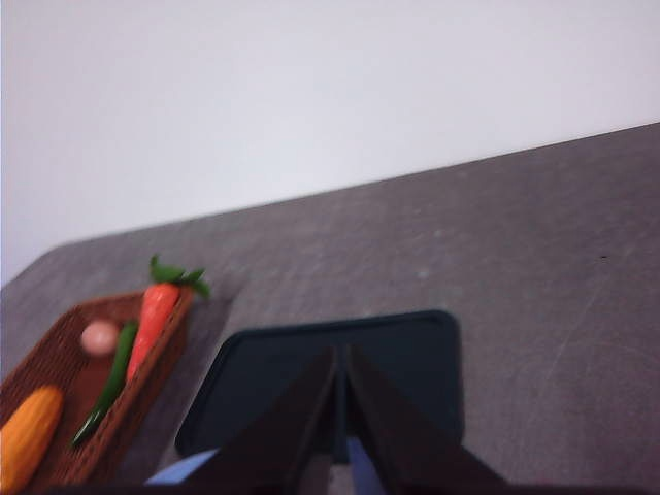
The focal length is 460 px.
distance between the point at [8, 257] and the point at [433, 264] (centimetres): 94.1
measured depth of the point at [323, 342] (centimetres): 50.1
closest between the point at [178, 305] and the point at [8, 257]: point at [178, 305]
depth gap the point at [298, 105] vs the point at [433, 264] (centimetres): 18.8
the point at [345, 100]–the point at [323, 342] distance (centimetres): 40.2
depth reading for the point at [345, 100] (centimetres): 72.6
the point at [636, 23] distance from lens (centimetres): 60.5
